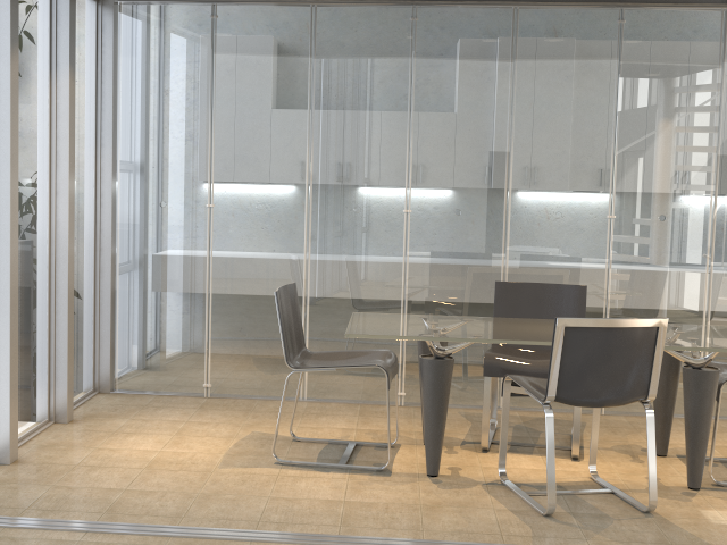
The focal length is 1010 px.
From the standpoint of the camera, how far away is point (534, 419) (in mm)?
6621

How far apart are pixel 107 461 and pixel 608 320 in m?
2.65

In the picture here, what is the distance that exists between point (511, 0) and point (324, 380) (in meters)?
2.80

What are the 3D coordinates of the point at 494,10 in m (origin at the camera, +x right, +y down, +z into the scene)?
(0.86, -1.72, 6.66)

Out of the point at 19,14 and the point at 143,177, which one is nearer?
the point at 19,14

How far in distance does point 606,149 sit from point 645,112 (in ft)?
1.12

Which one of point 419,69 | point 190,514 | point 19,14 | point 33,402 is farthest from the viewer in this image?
point 419,69

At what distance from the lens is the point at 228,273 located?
683 cm

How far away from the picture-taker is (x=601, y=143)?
263 inches

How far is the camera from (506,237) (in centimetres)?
679

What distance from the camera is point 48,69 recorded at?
5.81 m

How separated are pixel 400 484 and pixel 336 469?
1.28 ft

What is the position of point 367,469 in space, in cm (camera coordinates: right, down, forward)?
(2, 103, 527)

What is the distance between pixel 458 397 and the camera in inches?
271

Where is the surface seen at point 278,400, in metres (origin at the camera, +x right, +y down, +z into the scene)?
(-0.58, 0.88, 6.89)

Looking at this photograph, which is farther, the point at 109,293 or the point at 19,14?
the point at 109,293

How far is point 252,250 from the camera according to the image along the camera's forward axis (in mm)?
6824

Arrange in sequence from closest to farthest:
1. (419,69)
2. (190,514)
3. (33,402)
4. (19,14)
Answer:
(190,514), (19,14), (33,402), (419,69)

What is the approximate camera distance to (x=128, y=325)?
6918 millimetres

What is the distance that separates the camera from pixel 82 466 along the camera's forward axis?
514 cm

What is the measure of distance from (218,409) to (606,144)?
121 inches

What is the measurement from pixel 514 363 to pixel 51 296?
2.74m

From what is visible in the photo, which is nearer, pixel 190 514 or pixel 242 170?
pixel 190 514
